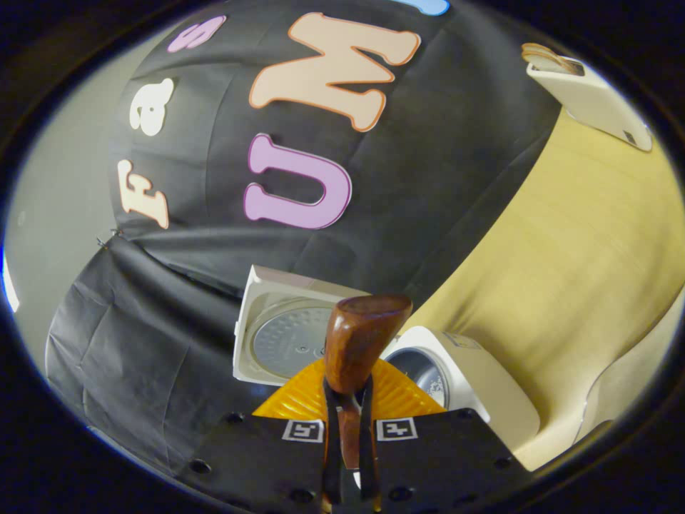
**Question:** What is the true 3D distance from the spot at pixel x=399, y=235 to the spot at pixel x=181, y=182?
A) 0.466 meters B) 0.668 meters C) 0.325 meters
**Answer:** B) 0.668 meters

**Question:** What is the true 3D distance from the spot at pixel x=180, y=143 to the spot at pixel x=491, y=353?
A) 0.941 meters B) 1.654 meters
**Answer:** A) 0.941 meters

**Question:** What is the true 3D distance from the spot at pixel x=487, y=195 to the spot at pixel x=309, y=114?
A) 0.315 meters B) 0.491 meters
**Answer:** B) 0.491 meters

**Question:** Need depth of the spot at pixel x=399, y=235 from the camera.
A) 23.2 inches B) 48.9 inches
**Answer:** A) 23.2 inches

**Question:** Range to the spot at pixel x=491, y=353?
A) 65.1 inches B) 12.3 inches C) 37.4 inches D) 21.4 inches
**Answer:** B) 12.3 inches

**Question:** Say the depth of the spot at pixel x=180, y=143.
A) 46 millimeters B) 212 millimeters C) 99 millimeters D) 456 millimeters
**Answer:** D) 456 millimeters

